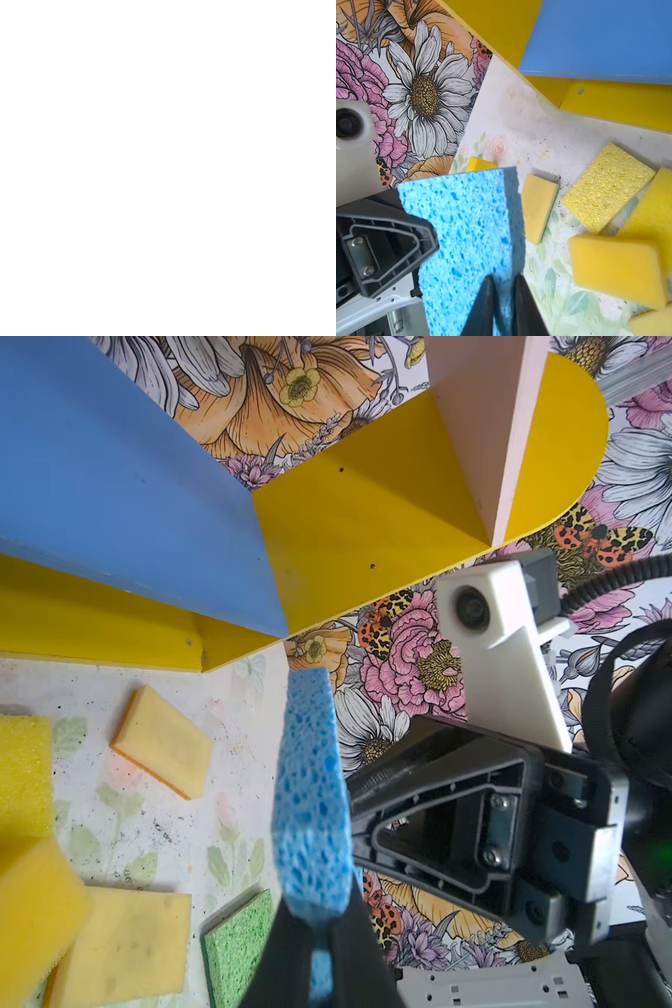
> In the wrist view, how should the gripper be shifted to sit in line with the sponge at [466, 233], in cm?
1.8 to the left and 2.0 up
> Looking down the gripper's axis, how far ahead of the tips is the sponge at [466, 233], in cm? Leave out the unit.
1.4
